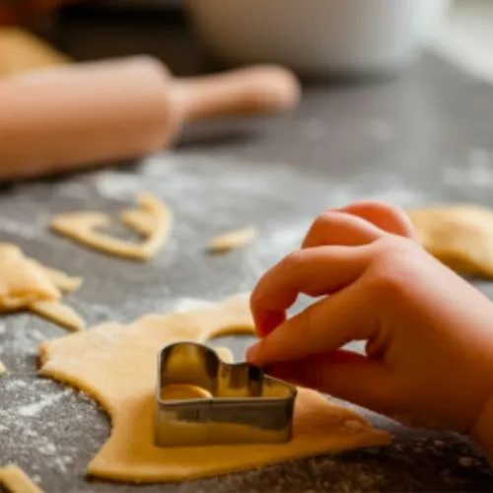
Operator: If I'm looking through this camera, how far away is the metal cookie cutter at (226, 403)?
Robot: Depth: 542 millimeters.
